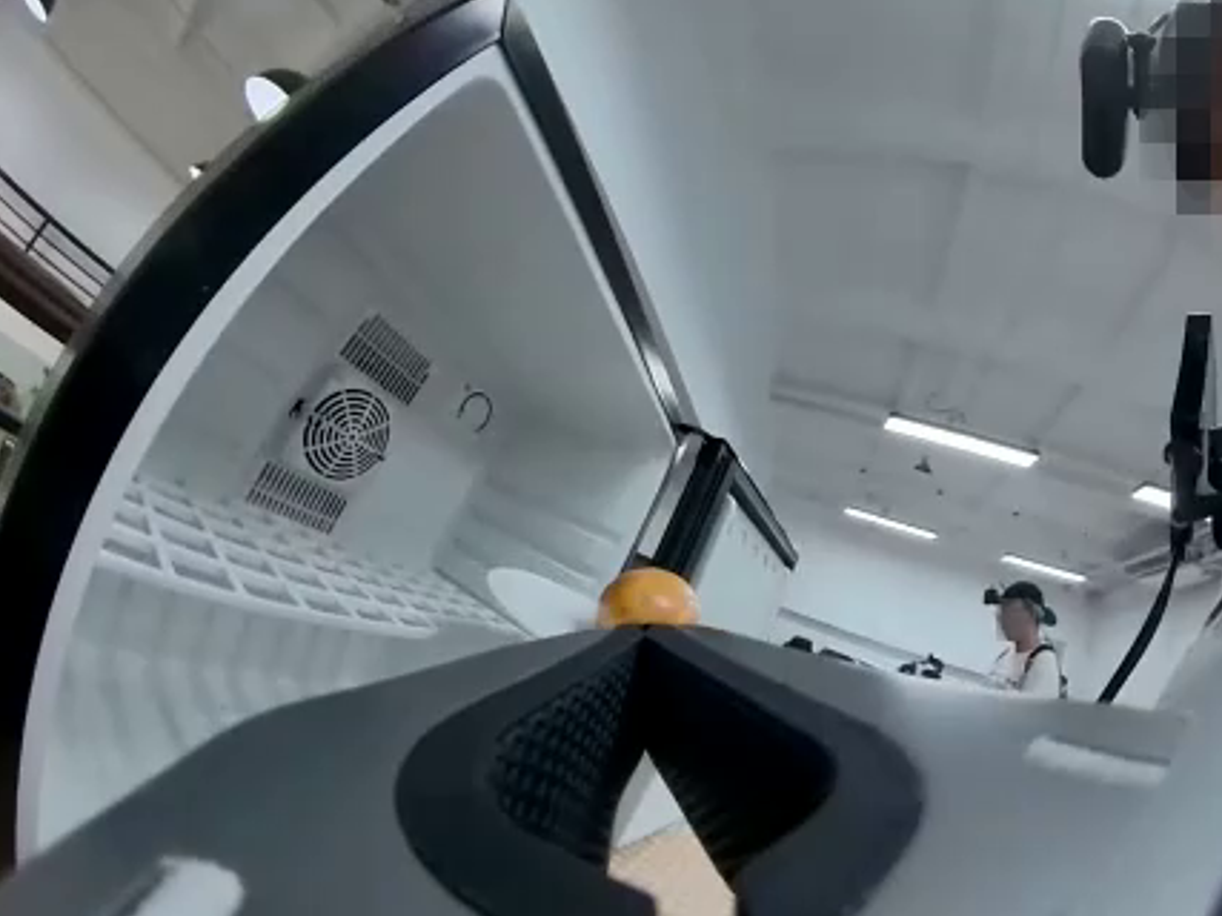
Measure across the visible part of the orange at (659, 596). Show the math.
Real span: about 6.6 cm
Endpoints: (602, 596), (696, 596)
Span in the image = 696 - 602 = 94 px
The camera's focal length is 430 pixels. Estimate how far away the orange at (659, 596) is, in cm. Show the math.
Distance = focal length * real span / span in the image = 430 * 6.6 / 94 = 30.2 cm
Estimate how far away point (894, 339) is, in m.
3.472
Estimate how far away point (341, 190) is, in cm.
10.7
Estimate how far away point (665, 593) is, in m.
0.283
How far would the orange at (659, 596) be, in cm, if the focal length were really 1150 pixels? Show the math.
Distance = focal length * real span / span in the image = 1150 * 6.6 / 94 = 80.7 cm
